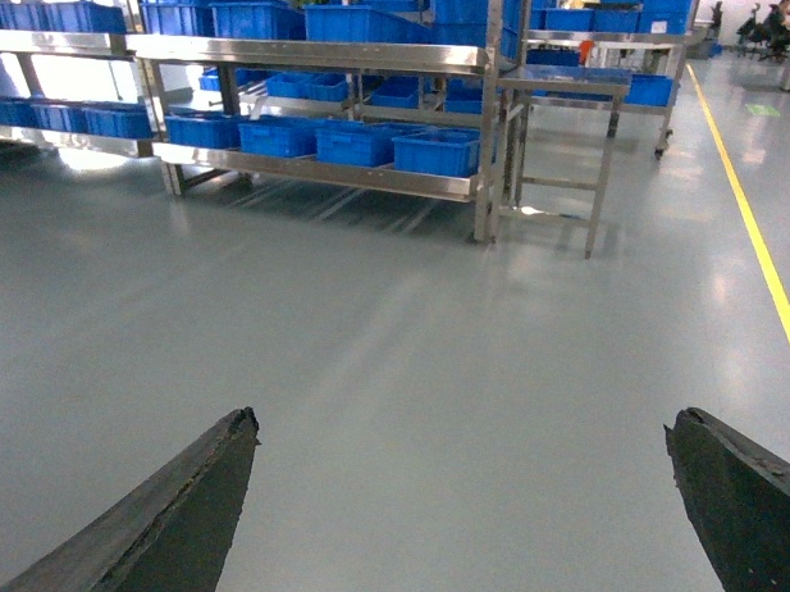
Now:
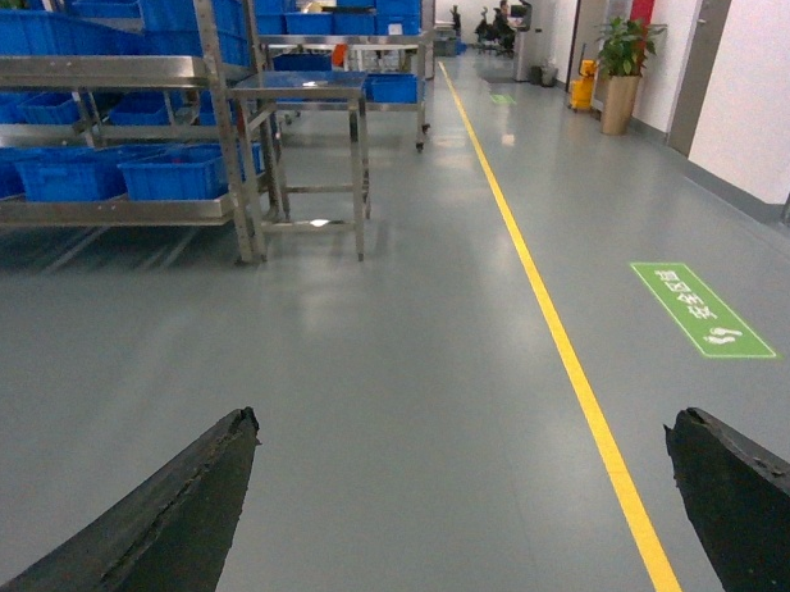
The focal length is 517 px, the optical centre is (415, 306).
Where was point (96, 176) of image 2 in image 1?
[372, 146]
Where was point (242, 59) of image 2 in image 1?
[509, 51]
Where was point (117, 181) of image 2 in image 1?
[386, 152]
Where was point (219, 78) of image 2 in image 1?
[494, 68]
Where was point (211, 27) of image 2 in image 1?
[499, 21]
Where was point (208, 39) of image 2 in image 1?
[493, 31]
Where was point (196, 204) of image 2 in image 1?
[448, 180]
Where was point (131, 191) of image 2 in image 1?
[397, 162]
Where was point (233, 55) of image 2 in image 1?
[505, 47]
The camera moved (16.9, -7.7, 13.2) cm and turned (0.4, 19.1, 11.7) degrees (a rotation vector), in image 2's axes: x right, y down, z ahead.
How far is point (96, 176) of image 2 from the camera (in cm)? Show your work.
Same point in image 1: (372, 146)
Lens distortion: small
With the camera's turn undone = (372, 146) rotated by (-0.4, -19.1, -11.7) degrees = (152, 166)
Disparity in x = 152 - 96 = 56 px
Pixels from centre = 152 - 415 = -263 px
Depth = (focal length × move right - pixels from centre × move ahead) / disparity = (517 × 16.9 - (-263) × 13.2) / 56 = (8737.3 - (-3471.6)) / 56 = 12208.9 / 56 = 218.0 cm
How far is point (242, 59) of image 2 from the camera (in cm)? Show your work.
Same point in image 1: (509, 51)
Lens distortion: small
With the camera's turn undone = (509, 51) rotated by (-0.4, -19.1, -11.7) degrees = (282, 56)
Disparity in x = 282 - 242 = 40 px
Pixels from centre = 282 - 415 = -133 px
Depth = (focal length × move right - pixels from centre × move ahead) / disparity = (517 × 16.9 - (-133) × 13.2) / 40 = (8737.3 - (-1755.6)) / 40 = 10492.9 / 40 = 262.3 cm
